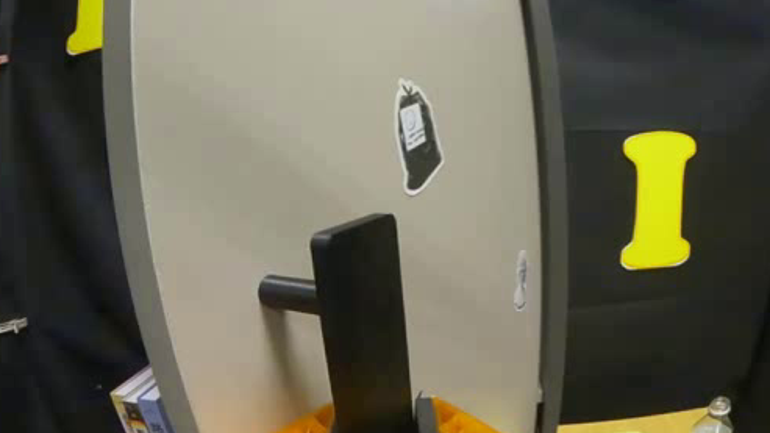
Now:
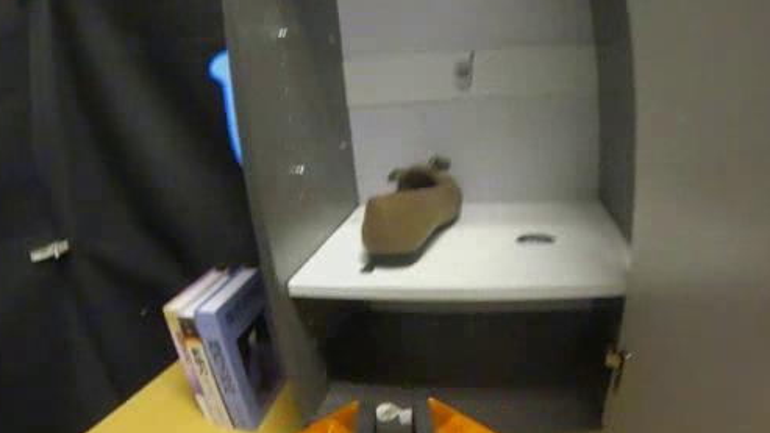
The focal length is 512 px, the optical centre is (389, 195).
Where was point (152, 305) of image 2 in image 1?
[104, 385]
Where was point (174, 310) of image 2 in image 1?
[119, 395]
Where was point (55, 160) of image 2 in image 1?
[14, 239]
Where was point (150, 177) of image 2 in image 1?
[102, 262]
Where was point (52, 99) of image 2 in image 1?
[12, 180]
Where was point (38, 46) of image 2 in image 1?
out of view
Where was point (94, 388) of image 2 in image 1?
out of view
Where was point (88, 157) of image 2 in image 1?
[44, 238]
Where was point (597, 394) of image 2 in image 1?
out of view
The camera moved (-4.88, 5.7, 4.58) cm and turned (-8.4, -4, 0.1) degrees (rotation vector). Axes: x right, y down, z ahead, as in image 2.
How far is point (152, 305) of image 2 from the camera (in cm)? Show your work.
In image 1: (104, 385)
Lens distortion: too large to triangulate
Estimated depth: about 99.4 cm
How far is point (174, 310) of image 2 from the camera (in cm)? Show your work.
In image 1: (119, 395)
Lens distortion: too large to triangulate
Estimated depth: about 59.3 cm
